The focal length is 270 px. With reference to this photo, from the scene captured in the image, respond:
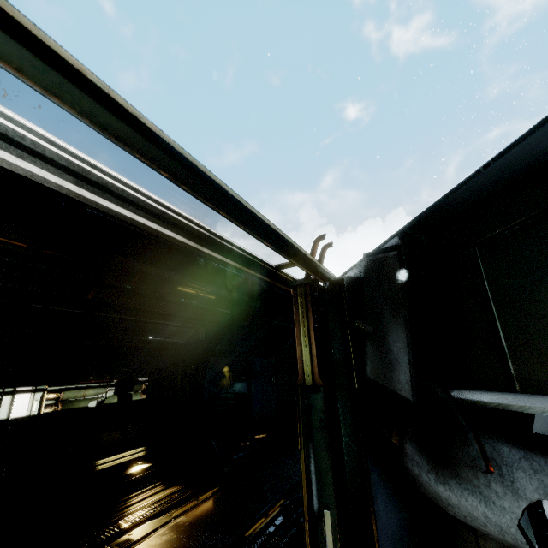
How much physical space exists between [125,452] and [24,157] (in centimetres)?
801

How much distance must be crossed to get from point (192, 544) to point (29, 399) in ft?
17.1

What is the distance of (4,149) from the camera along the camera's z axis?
1768mm

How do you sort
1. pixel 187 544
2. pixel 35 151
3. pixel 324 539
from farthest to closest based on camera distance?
1. pixel 187 544
2. pixel 35 151
3. pixel 324 539

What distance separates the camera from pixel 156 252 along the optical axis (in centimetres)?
466

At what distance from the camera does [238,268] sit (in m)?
4.09

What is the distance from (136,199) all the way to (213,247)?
1.14 metres

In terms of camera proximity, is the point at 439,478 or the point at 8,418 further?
the point at 8,418

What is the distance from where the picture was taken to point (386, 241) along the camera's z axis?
1.24 metres

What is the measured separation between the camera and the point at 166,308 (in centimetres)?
707

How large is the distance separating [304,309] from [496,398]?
39.5 inches

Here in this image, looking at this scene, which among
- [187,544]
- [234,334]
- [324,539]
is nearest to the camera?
[324,539]

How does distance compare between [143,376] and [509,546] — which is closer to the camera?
[509,546]

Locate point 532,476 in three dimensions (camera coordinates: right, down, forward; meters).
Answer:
(0.72, 0.57, 0.77)

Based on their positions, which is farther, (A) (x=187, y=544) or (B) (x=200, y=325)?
(B) (x=200, y=325)

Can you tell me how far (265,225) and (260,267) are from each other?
3.05m

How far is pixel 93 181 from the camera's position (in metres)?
2.10

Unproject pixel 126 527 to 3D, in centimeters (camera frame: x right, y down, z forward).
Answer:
(-268, 459, 497)

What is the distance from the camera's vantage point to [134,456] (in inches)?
286

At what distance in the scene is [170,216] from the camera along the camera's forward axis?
2627 mm

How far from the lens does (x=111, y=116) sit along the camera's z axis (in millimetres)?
579

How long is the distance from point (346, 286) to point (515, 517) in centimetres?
110

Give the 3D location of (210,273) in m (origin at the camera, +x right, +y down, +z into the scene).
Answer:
(-1.35, -0.01, 5.80)
